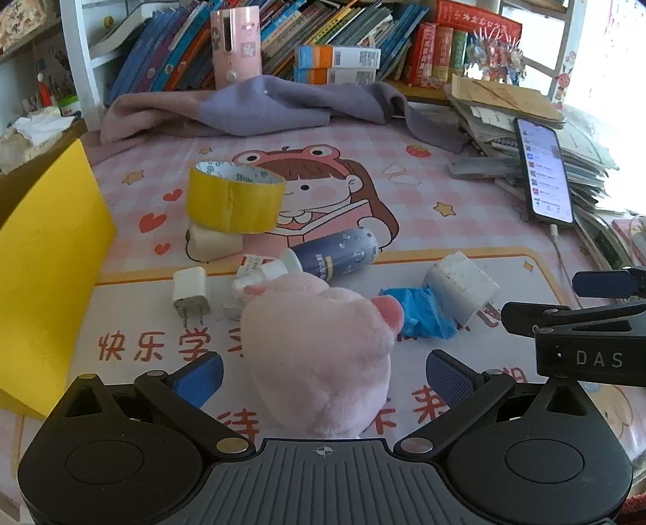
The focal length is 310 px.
ok so pixel (434, 19) and pixel (112, 185), which one is further away from the camera in this shot

Pixel (434, 19).

distance camera pixel (530, 443)

~2.0 inches.

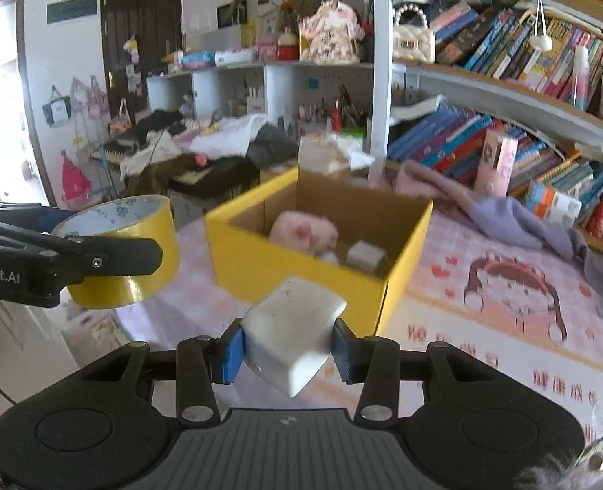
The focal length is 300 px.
ok so pixel (124, 53) and pixel (513, 185), which one is further away from the camera in this shot

Pixel (124, 53).

distance camera pixel (504, 124)

~23.1 inches.

